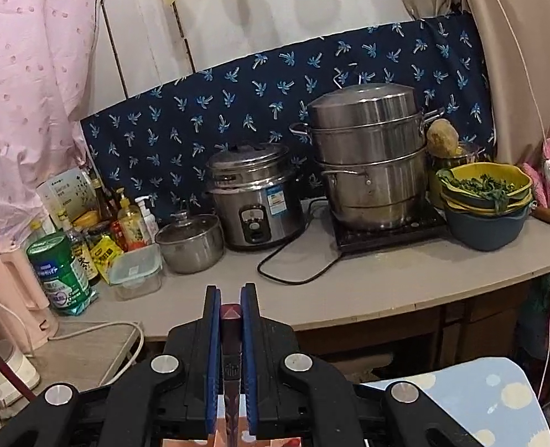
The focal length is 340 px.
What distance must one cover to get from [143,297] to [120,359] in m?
0.26

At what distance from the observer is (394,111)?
679 mm

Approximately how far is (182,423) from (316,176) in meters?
1.11

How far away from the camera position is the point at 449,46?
0.88 m

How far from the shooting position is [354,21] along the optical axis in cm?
102.1

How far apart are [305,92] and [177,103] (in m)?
0.42

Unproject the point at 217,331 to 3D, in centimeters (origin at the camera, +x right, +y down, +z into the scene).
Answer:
(-1.6, 3.2, 9.6)

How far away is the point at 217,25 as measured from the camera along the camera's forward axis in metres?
1.05

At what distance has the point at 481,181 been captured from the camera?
2.181 ft

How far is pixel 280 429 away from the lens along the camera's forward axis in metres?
0.07

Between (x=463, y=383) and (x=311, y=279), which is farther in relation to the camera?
(x=311, y=279)

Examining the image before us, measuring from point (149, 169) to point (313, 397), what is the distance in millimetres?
1232

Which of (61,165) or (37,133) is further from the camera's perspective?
(61,165)

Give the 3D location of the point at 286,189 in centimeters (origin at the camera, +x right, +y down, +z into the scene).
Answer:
(3.0, -8.9, 90.4)

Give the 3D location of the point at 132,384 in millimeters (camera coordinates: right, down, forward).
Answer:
(-31, 37, 67)

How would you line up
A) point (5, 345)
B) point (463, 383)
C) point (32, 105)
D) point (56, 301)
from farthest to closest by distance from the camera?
point (32, 105)
point (56, 301)
point (5, 345)
point (463, 383)

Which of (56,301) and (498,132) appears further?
(498,132)

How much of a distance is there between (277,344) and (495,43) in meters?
1.12

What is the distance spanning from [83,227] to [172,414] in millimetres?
1117

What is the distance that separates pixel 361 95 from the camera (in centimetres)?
68.2

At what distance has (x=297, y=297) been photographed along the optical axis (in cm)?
70.6

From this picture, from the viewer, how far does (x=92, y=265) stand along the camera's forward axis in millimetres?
937

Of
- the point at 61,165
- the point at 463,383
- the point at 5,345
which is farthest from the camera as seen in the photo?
the point at 61,165
